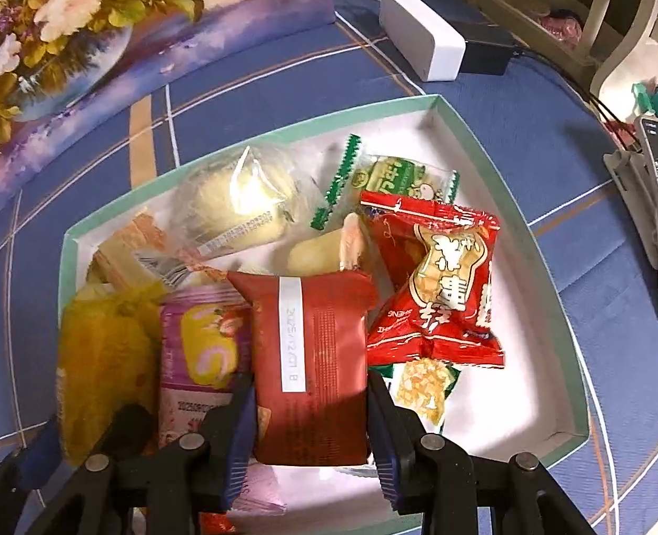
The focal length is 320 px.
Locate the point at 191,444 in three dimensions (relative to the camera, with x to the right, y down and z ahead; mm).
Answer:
(-35, 45, 69)

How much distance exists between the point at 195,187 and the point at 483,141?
20.2 centimetres

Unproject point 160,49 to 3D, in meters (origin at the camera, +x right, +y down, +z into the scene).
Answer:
(-0.162, -0.225, 0.238)

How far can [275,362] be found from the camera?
0.106 metres

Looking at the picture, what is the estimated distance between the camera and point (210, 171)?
16.1 cm

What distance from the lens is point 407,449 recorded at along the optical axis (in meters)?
0.072

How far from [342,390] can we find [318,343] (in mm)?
19

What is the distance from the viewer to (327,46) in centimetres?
26.4

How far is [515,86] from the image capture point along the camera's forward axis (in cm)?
23.3

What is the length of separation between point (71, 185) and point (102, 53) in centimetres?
14.1

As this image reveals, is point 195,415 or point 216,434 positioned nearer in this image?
point 216,434

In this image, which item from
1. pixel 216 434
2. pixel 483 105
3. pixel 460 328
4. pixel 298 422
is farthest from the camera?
pixel 483 105

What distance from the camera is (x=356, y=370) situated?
10.6 cm

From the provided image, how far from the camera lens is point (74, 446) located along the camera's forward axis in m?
0.085

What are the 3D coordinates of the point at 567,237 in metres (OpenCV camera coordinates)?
(0.167, -0.025, 0.181)

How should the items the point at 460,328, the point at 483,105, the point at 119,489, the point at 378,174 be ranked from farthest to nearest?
the point at 483,105 > the point at 378,174 > the point at 460,328 > the point at 119,489

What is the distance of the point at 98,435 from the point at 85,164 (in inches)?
11.32

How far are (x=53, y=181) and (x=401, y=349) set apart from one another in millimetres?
381

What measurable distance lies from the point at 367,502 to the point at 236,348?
11.4cm

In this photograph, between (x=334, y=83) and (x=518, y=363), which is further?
(x=334, y=83)

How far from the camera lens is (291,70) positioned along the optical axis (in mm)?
254

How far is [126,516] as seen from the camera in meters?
0.052

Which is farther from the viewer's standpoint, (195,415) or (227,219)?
(227,219)
